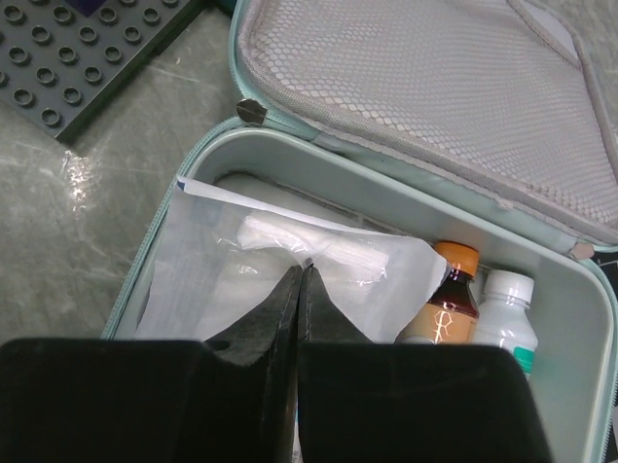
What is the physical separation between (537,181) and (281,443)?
0.190m

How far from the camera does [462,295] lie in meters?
0.230

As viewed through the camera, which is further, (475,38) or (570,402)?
(475,38)

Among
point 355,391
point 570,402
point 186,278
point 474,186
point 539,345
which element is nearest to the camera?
point 355,391

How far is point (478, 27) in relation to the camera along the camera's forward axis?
249 millimetres

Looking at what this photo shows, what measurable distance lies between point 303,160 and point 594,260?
249 mm

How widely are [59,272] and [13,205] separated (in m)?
0.045

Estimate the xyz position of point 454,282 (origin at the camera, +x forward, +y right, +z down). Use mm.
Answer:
(234, 90, 32)

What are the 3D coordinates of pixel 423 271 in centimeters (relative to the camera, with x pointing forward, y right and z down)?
(15.6, 4.7, 1.7)

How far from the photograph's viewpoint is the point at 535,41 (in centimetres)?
27.4

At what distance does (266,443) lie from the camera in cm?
6.5

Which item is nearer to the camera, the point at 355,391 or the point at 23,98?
the point at 355,391

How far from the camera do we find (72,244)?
8.72 inches

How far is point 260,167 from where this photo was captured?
0.734 feet

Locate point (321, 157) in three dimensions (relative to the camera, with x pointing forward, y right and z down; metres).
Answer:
(0.178, 0.006, -0.035)

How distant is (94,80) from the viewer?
208mm

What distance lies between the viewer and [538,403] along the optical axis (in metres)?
0.231

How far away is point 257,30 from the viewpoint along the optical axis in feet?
0.571

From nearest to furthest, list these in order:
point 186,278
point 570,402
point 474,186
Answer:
point 186,278
point 474,186
point 570,402

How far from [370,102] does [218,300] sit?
0.112 m

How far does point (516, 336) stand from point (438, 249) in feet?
0.230

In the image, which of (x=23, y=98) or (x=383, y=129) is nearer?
(x=383, y=129)

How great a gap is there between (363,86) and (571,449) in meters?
0.227
